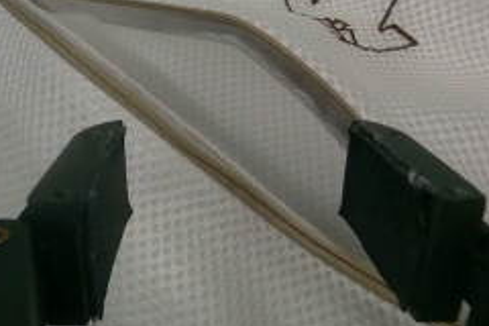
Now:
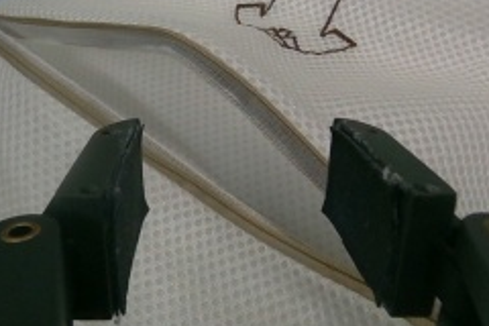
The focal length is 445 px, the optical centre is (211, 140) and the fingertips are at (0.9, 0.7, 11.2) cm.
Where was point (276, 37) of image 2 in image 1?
[332, 29]
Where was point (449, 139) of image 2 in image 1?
out of view
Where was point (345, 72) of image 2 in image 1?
[406, 73]
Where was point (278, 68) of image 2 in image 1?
[335, 62]
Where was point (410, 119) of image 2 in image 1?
[478, 125]
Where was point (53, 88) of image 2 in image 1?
[89, 69]
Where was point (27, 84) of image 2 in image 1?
[59, 63]
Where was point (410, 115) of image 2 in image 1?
[478, 121]
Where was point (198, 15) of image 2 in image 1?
out of view
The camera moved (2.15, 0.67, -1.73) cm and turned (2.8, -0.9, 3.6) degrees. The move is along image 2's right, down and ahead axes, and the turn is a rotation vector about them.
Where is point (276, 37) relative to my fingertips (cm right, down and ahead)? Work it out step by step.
In image 1: (332, 29)
Lens distortion: small
Corrected for the turn = (332, 29) rotated by (-2.8, 0.9, -3.6) degrees = (332, 44)
Shift in x = 332 - 276 = 56 px
Pixels from centre = 332 - 211 = 121 px
Depth = (focal length · move right - pixels from centre · move ahead) / shift = (445 · 2.15 - 121 · (-1.73)) / 56 = (956.75 - (-209.33)) / 56 = 1166.08 / 56 = 20.8 cm
Right of the camera = (x - centre x) · depth / focal length = (276 - 211) · 20.8 / 445 = 3.0 cm
Down from the camera = (y - centre y) · depth / focal length = (37 - 140) · 20.8 / 445 = -4.8 cm
Offset = (right, down, depth) - fingertips = (3.0, -4.8, 20.8) - (0.9, 0.7, 11.2) = (2.1, -5.5, 9.6) cm
Is that point where the fingertips would close? no
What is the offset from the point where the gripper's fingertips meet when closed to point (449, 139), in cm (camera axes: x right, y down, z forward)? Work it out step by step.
In image 1: out of view, so can't triangulate
Estimated depth ≈ 16.6 cm
Right of the camera = (x - centre x) · depth / focal length = (449 - 211) · 16.6 / 445 = 8.9 cm
Down from the camera = (y - centre y) · depth / focal length = (139 - 140) · 16.6 / 445 = 0.0 cm
Offset = (right, down, depth) - fingertips = (8.9, 0.0, 16.6) - (0.9, 0.7, 11.2) = (8.0, -0.7, 5.4) cm
Is that point where the fingertips would close? no
